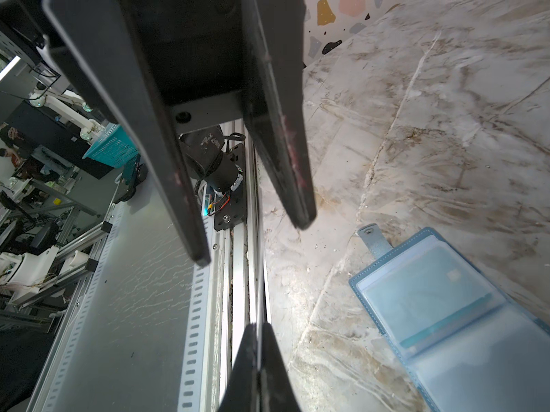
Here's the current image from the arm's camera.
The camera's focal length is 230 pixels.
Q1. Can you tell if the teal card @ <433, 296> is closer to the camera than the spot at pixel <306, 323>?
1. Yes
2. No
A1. 1. Yes

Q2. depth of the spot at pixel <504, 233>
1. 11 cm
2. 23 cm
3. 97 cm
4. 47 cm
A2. 2. 23 cm

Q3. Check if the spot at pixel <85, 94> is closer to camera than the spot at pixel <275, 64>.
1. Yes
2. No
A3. 2. No

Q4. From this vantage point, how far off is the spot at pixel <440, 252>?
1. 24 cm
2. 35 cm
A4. 1. 24 cm

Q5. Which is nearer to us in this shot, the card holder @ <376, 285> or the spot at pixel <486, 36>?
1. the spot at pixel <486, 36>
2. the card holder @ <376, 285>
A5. 2. the card holder @ <376, 285>

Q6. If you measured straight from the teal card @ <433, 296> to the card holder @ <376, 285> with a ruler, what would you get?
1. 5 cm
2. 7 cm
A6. 1. 5 cm

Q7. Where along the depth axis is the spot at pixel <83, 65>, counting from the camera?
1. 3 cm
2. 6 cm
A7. 2. 6 cm

